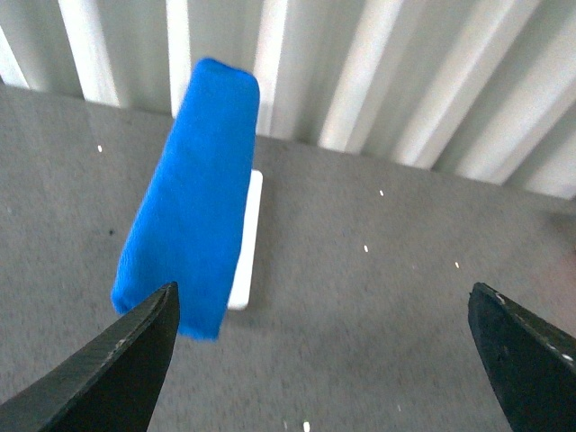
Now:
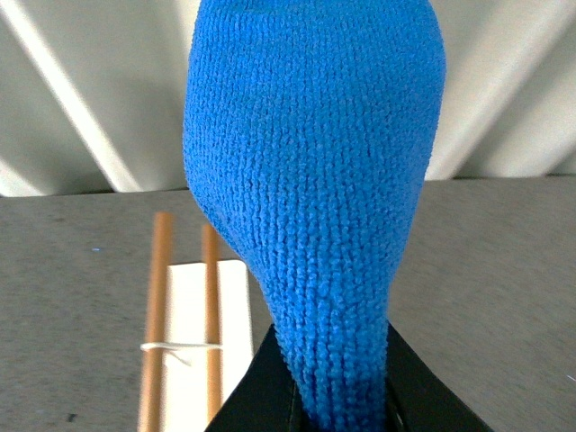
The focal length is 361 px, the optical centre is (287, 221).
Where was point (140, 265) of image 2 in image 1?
hidden
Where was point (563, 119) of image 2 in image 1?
[512, 128]
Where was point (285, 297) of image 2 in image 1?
moved
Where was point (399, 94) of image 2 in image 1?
out of view
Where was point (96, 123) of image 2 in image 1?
[189, 46]
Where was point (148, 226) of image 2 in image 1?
hidden
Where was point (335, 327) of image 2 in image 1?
moved
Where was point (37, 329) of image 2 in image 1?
[99, 178]
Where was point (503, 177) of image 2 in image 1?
[470, 180]
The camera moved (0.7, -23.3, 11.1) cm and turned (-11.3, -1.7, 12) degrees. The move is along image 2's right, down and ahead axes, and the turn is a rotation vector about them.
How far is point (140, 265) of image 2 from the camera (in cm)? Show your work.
In image 1: hidden, so can't triangulate
Depth ≈ 45.7 cm
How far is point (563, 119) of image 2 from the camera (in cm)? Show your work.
In image 1: (512, 128)
Lens distortion: small
Corrected for the turn = (512, 128) rotated by (11.3, 1.7, -12) degrees = (513, -8)
Parallax in y = -8 − 119 = -127 px
Pixels from centre = -8 − 221 = -229 px
Depth = (focal length × move down − pixels from centre × move ahead) ÷ parallax = (361 × (-23.3) − (-229) × 11.1) ÷ (-127) = (-8411.3 − (-2541.9)) ÷ (-127) = -5869.4 ÷ (-127) = 46.2 cm
